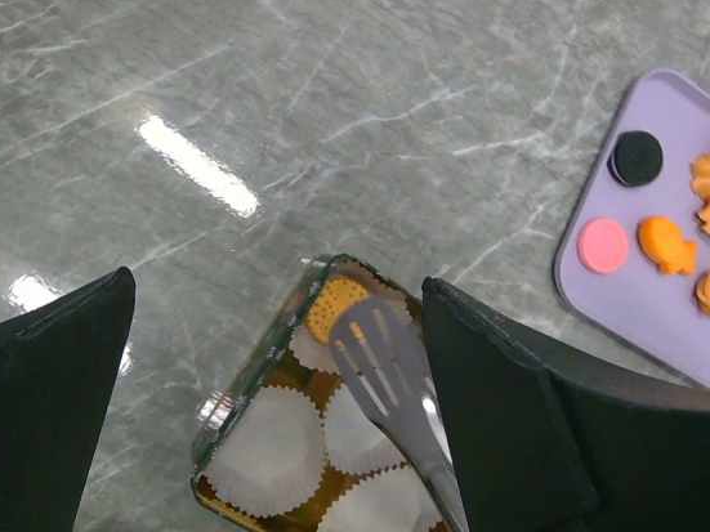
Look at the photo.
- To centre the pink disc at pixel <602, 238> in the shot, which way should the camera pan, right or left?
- right
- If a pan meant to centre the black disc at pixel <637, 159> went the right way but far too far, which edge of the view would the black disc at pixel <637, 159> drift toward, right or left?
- left
